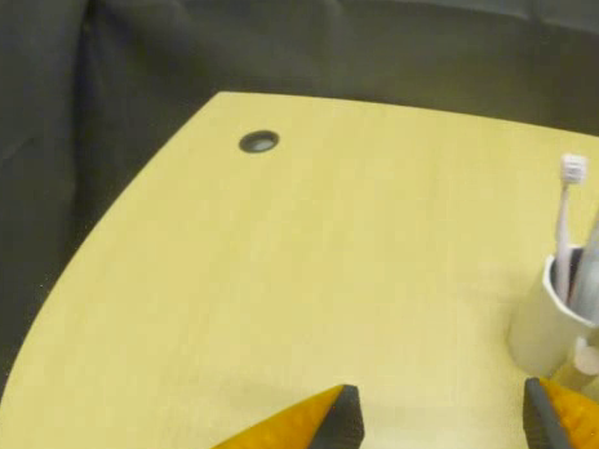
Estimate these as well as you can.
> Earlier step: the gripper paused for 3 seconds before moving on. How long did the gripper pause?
3 seconds
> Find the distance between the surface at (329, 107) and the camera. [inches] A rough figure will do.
27
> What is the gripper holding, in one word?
nothing
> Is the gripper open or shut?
The gripper is open.
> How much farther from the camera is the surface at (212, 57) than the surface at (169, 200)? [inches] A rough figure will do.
7
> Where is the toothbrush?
in the white cup
